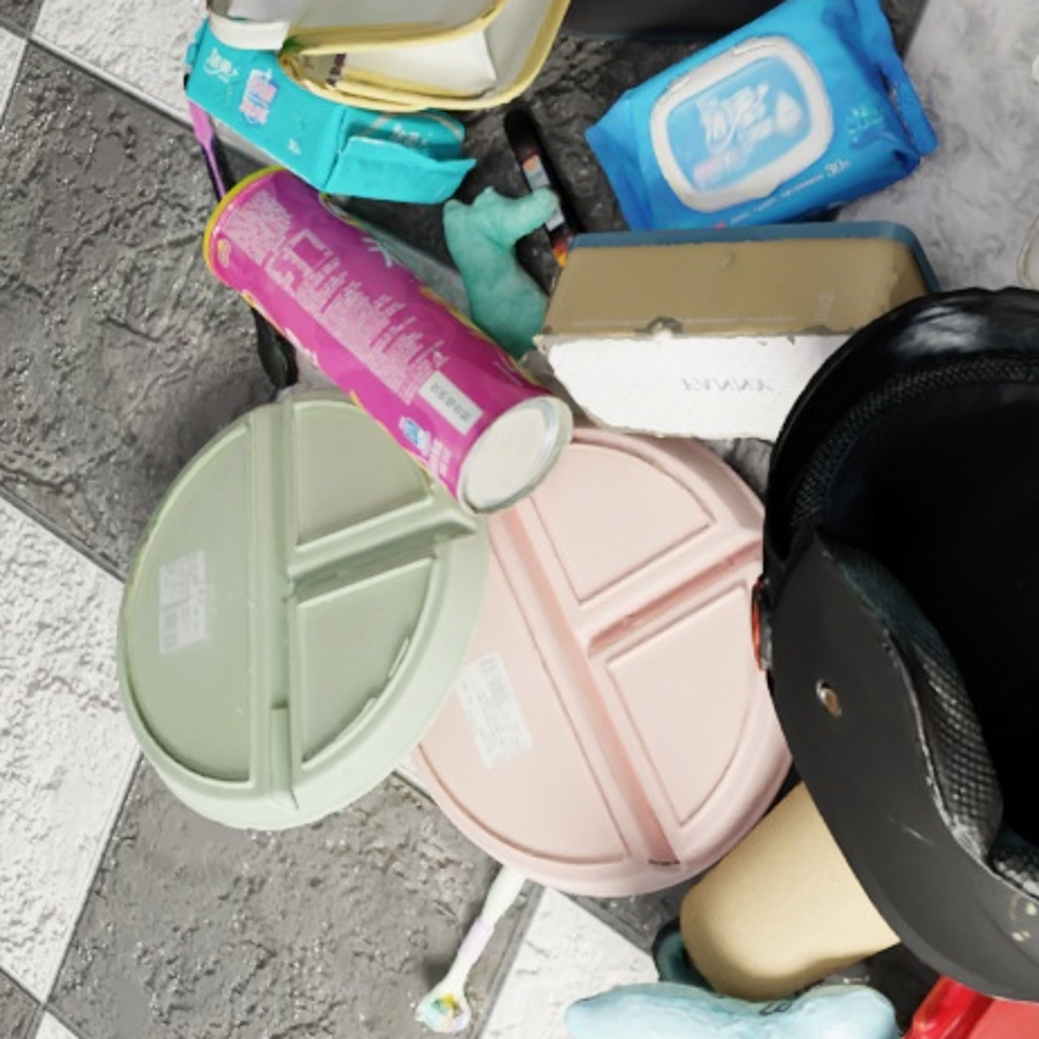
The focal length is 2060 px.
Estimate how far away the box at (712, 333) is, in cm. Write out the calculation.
Edge pixels: (546, 305), (936, 284)
Real size across the line of sight ≈ 17.2 cm
Apparent size = √((936 - 546)² + (305 - 284)²) = 391 px
Distance from the camera = focal length · real size / apparent size = 2060 · 17.2 / 391 = 90.6 cm
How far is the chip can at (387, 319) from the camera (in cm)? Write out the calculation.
Edge pixels: (220, 203), (543, 480)
Real size across the line of sight ≈ 20.9 cm
Apparent size = √((543 - 220)² + (480 - 203)²) = 426 px
Distance from the camera = focal length · real size / apparent size = 2060 · 20.9 / 426 = 101.1 cm
